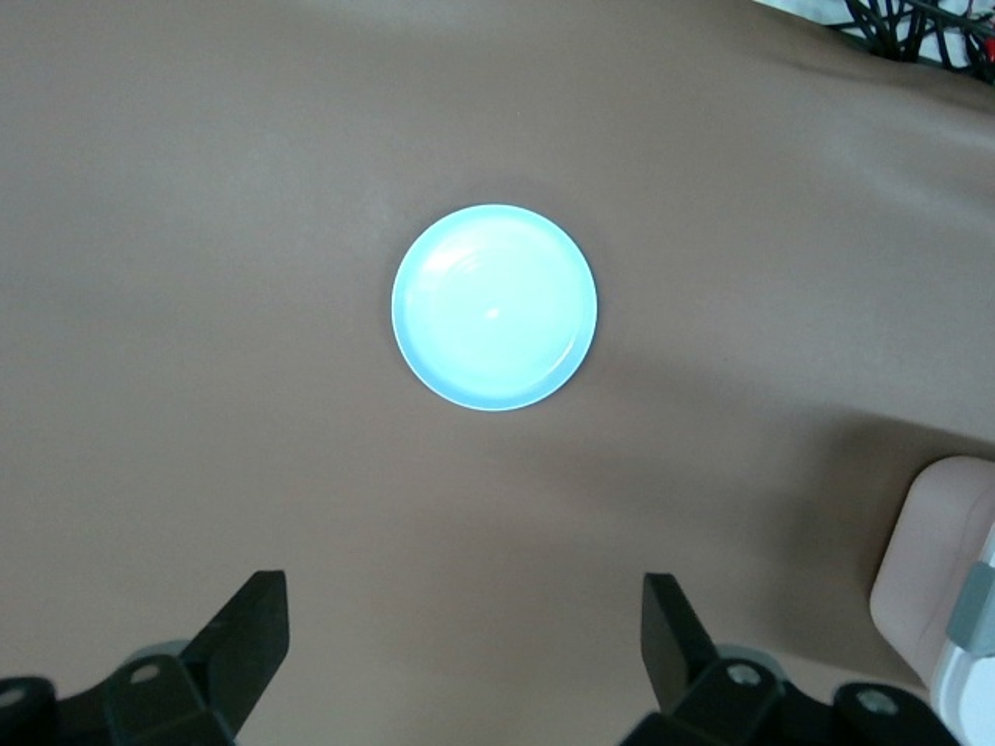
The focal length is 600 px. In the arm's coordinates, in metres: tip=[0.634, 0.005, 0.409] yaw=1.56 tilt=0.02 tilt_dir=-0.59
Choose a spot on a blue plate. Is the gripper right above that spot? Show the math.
Blue plate: at (495, 308)
Where the gripper would land: (497, 400)
Error right in the picture: about 0.000 m
Error up in the picture: about 0.086 m
Picture right, in the arm's axes = (cos(yaw), sin(yaw)) = (cos(1.56), sin(1.56)) = (0.011, 1.000)
Picture up, in the arm's axes = (-sin(yaw), cos(yaw)) = (-1.000, 0.011)
Move = error right * picture right + error up * picture up = 0.000 * (0.011, 1.000) + 0.086 * (-1.000, 0.011) = (-0.086, 0.001) m
Goal = tip + move = (0.634, 0.005) + (-0.086, 0.001) = (0.548, 0.006) m
Distance to move = sqrt((-0.086)^2 + 0.001^2) = 0.086 m
Lined up (within 0.02 m)? 0.086 >= 0.02, so no
